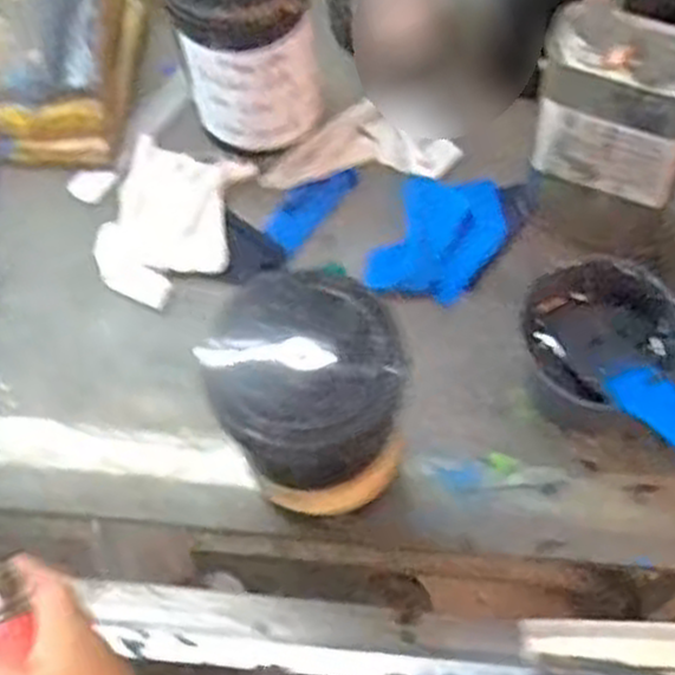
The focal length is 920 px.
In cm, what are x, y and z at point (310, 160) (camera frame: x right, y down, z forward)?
(-2.0, -14.1, 75.5)

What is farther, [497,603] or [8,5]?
[8,5]

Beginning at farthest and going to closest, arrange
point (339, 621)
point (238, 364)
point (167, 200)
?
point (167, 200), point (339, 621), point (238, 364)

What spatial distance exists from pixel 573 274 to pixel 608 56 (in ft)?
0.476

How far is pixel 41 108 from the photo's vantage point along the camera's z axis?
743 mm

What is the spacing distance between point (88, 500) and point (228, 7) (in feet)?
1.139

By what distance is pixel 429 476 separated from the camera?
634mm

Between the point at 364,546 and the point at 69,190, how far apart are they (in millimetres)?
367

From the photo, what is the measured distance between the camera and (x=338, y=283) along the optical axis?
0.529m

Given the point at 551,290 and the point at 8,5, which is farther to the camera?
the point at 8,5

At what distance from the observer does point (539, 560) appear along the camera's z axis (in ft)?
1.984

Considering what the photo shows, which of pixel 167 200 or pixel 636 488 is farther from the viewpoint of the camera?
pixel 167 200

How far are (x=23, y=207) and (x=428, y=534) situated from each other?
15.90 inches

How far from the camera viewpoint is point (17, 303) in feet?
2.370

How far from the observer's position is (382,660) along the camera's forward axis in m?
0.554

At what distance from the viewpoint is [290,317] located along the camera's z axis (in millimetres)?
522

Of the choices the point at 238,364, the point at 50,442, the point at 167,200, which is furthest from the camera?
the point at 167,200

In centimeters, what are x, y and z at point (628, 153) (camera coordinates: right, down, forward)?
(19.7, -12.5, 61.7)

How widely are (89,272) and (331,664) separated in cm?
35.2

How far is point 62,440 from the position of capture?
66.2cm

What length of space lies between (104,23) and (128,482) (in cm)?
37.3

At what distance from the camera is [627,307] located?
626 millimetres

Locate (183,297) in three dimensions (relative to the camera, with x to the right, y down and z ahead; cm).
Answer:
(-11.3, -2.9, 70.8)
